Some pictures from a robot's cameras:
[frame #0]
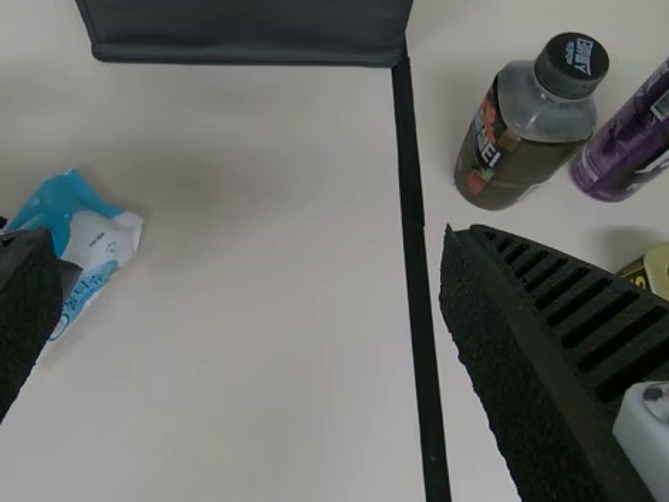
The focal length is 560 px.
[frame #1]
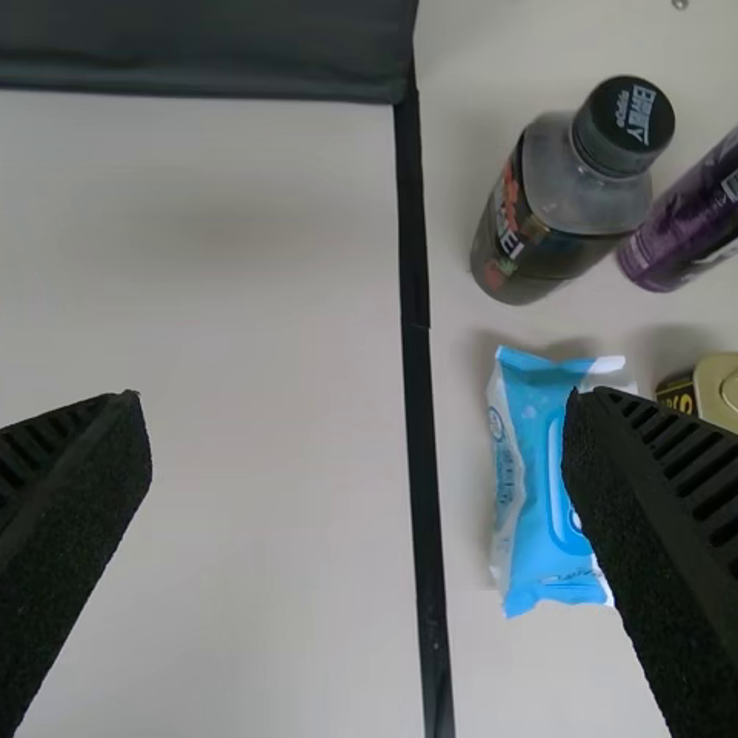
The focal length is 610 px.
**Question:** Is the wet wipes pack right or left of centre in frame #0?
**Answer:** left

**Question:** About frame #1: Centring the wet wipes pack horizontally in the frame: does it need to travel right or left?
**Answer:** left

